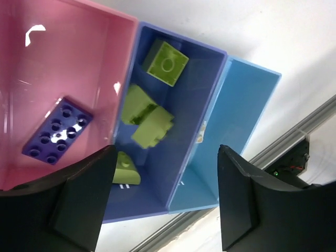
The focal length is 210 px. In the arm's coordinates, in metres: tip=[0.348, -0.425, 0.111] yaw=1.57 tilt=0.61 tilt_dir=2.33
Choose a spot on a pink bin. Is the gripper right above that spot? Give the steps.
Pink bin: at (63, 63)
Going straight down, the gripper lands at: (132, 117)
Offset right in the image ≈ -0.050 m
Offset up in the image ≈ 0.053 m
Image right, in the arm's axes = (cos(yaw), sin(yaw)) = (cos(1.57), sin(1.57)) = (0.001, 1.000)
Image up, in the arm's axes = (-sin(yaw), cos(yaw)) = (-1.000, 0.001)
Move = offset right × image right + offset up × image up = -0.050 × (0.001, 1.000) + 0.053 × (-1.000, 0.001) = (-0.053, -0.050) m
New position = tip + move = (0.348, -0.425) + (-0.053, -0.050) = (0.295, -0.475) m
Distance to move = √((-0.053)² + (-0.050)²) = 0.073 m
Lined up (within 0.02 m)? 0.073 ≥ 0.02, so no
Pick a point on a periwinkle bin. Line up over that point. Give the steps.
Periwinkle bin: at (195, 105)
Going straight down, the gripper lands at: (132, 117)
Offset right in the image ≈ 0.049 m
Offset up in the image ≈ 0.017 m
Image right, in the arm's axes = (cos(yaw), sin(yaw)) = (cos(1.57), sin(1.57)) = (0.001, 1.000)
Image up, in the arm's axes = (-sin(yaw), cos(yaw)) = (-1.000, 0.001)
Move = offset right × image right + offset up × image up = 0.049 × (0.001, 1.000) + 0.017 × (-1.000, 0.001) = (-0.017, 0.049) m
New position = tip + move = (0.348, -0.425) + (-0.017, 0.049) = (0.331, -0.376) m
Distance to move = √((-0.017)² + 0.049²) = 0.052 m
Lined up before the move (within 0.02 m)? 0.052 ≥ 0.02, so no
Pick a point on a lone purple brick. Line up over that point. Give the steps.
Lone purple brick: at (56, 130)
Going straight down, the gripper lands at: (132, 117)
Offset right in the image ≈ -0.067 m
Offset up in the image ≈ -0.003 m
Image right, in the arm's axes = (cos(yaw), sin(yaw)) = (cos(1.57), sin(1.57)) = (0.001, 1.000)
Image up, in the arm's axes = (-sin(yaw), cos(yaw)) = (-1.000, 0.001)
Move = offset right × image right + offset up × image up = -0.067 × (0.001, 1.000) + (-0.003) × (-1.000, 0.001) = (0.003, -0.067) m
New position = tip + move = (0.348, -0.425) + (0.003, -0.067) = (0.351, -0.492) m
Distance to move = √(0.003² + (-0.067)²) = 0.067 m
Lined up before the move (within 0.02 m)? 0.067 ≥ 0.02, so no
